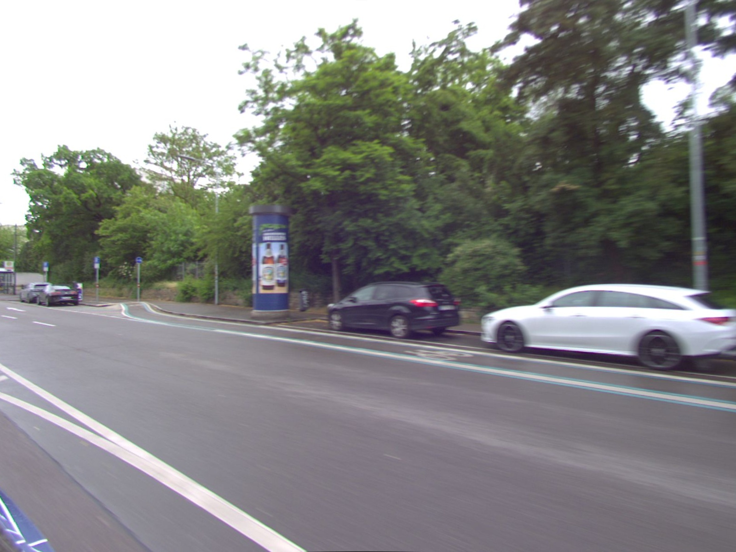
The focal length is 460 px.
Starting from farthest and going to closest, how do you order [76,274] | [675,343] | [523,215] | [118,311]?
[76,274] > [118,311] > [523,215] > [675,343]

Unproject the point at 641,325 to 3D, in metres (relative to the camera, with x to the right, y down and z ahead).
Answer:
(4.71, 0.83, 7.94)

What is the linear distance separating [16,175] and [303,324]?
154ft

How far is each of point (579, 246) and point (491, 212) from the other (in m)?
4.67

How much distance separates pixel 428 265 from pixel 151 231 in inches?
1171

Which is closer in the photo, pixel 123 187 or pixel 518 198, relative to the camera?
pixel 518 198

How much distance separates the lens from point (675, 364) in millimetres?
7689

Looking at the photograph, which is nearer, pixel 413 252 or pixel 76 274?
pixel 413 252

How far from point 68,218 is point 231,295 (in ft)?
107

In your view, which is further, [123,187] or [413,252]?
[123,187]

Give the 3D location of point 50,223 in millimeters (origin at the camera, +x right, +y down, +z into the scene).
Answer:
(-39972, -6449, 57508)

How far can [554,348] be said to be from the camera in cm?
903

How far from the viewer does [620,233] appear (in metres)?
11.4

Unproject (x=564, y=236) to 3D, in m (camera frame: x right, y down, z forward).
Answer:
(5.70, -1.11, 13.38)

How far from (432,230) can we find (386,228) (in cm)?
200

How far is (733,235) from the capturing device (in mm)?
12508

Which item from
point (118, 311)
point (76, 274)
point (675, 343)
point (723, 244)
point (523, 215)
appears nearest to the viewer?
point (675, 343)

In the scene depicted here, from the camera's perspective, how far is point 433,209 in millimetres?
20000

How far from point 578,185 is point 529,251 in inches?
196

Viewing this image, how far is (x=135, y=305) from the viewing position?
98.4ft

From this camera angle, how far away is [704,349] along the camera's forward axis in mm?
7369

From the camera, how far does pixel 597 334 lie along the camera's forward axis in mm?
8456

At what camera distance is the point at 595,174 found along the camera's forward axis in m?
13.1
